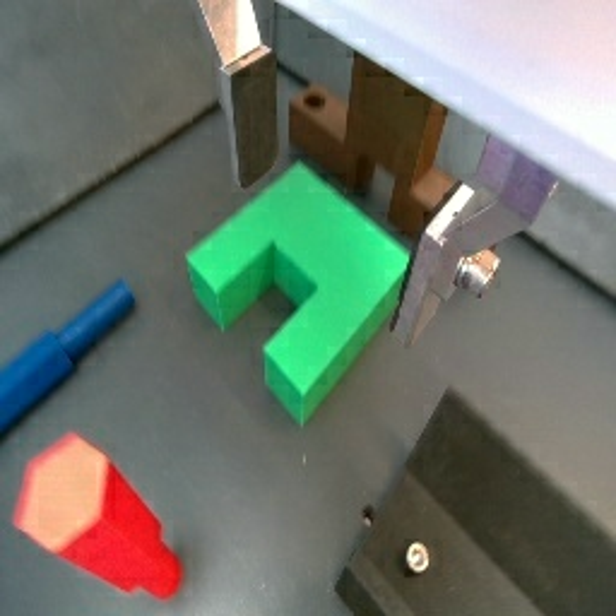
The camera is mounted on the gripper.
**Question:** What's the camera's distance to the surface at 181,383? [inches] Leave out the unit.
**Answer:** 8.8

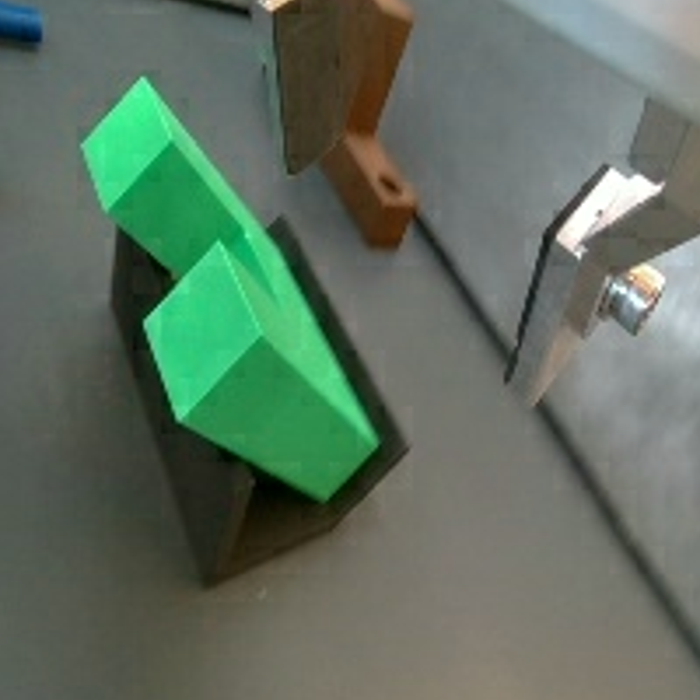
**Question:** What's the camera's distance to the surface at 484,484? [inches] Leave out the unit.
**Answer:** 11.5

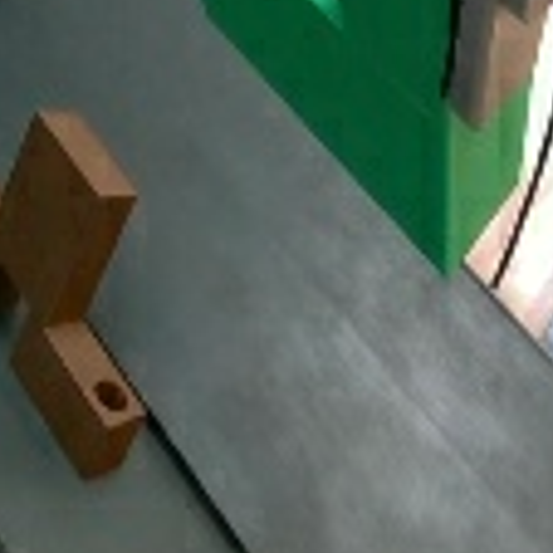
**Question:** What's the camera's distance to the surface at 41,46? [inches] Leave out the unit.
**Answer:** 23.2

